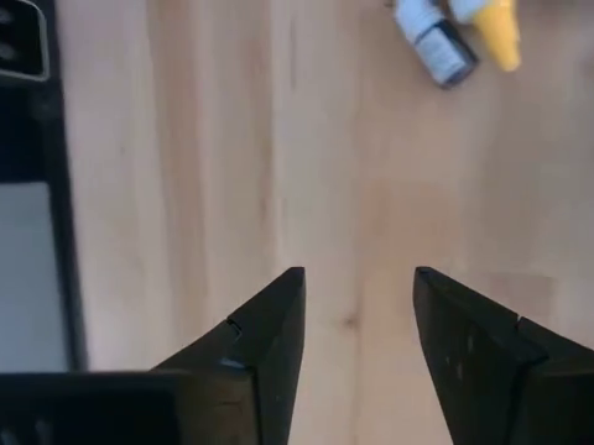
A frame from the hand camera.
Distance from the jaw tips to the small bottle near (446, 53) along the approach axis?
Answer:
8.2 centimetres
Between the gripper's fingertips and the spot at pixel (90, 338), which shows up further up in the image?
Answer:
the gripper's fingertips
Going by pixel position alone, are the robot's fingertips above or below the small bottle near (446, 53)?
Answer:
below
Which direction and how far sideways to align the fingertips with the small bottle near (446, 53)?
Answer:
right: 3.6 centimetres
